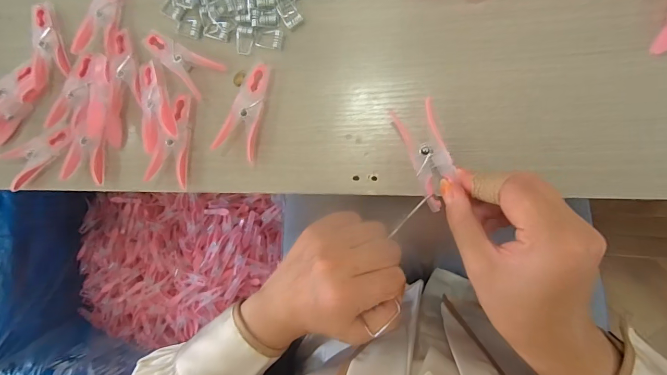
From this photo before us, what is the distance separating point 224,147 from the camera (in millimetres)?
307

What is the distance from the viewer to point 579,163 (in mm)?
260

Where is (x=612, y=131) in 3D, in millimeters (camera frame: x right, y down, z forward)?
(192, -39, 256)

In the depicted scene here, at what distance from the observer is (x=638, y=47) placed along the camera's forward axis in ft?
0.830

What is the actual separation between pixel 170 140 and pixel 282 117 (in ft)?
0.309

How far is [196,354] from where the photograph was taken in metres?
0.309

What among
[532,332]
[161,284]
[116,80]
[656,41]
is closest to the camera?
[532,332]

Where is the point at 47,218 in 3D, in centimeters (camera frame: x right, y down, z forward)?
(-66.4, 7.2, 86.2)

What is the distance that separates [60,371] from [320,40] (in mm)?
836

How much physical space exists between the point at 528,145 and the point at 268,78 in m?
0.204

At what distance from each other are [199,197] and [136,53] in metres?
0.526

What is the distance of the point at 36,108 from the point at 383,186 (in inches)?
13.12

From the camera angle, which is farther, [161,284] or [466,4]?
[161,284]

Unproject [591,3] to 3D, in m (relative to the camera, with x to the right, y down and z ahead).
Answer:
(0.181, -0.130, 0.261)

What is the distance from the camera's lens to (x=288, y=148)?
0.303m

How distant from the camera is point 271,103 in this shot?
304 millimetres

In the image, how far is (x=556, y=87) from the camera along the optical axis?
0.857 feet

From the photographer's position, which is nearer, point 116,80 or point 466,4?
point 466,4

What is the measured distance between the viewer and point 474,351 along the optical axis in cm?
27.9

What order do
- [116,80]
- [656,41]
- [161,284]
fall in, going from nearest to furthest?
1. [656,41]
2. [116,80]
3. [161,284]

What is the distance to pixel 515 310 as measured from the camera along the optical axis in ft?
0.723

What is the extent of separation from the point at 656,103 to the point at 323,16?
246 millimetres

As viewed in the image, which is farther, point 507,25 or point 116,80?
point 116,80
